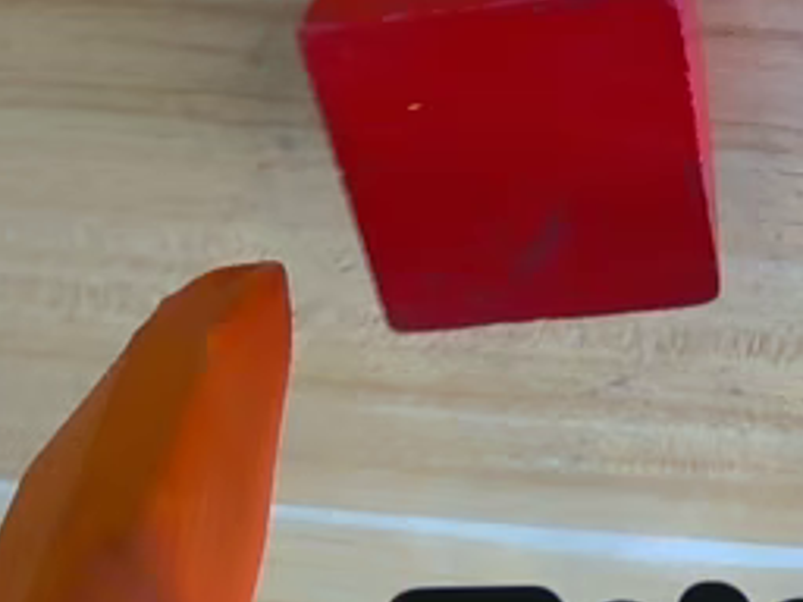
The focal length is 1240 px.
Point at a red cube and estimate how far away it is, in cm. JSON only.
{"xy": [500, 36], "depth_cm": 12.5}
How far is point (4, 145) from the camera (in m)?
0.185
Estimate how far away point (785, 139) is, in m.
0.174
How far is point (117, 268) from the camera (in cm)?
19.6
